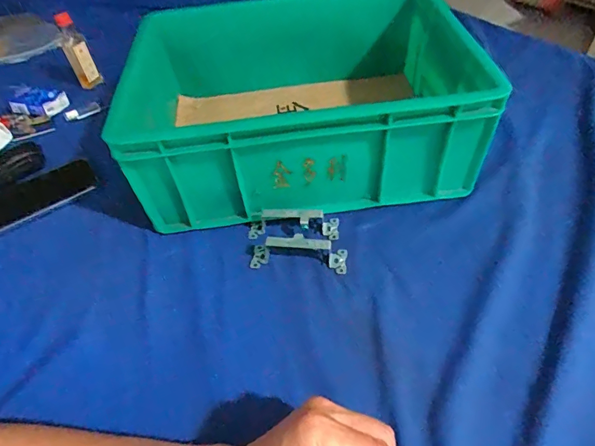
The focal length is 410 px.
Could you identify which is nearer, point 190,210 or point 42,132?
point 190,210

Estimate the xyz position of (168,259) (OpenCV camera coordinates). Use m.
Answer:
(-0.147, 0.042, 0.469)

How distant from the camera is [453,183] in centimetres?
48.9

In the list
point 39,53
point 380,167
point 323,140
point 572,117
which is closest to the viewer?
point 323,140

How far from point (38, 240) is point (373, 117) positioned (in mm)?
419

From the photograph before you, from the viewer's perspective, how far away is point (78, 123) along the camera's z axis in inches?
25.52

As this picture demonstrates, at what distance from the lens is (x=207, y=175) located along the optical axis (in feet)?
1.430

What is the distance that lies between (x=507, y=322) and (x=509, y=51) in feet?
1.718

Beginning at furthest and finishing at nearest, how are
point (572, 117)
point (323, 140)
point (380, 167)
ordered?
point (572, 117) > point (380, 167) > point (323, 140)

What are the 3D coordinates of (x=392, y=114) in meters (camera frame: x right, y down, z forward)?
(0.092, -0.105, 0.401)

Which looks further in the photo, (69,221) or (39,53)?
(39,53)

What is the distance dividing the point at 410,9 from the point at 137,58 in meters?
0.407

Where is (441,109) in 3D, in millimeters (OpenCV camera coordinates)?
(140, -110, 401)

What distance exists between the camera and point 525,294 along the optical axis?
406 millimetres

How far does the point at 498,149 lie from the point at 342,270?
285 mm

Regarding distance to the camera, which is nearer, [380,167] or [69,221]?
[380,167]

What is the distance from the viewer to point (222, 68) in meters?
0.668

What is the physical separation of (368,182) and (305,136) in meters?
0.109

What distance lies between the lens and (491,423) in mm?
336

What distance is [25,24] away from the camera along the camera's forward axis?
0.697 meters

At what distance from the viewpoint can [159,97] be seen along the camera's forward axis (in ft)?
2.254

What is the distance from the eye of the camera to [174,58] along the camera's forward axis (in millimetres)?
596

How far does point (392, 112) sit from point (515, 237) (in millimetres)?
201
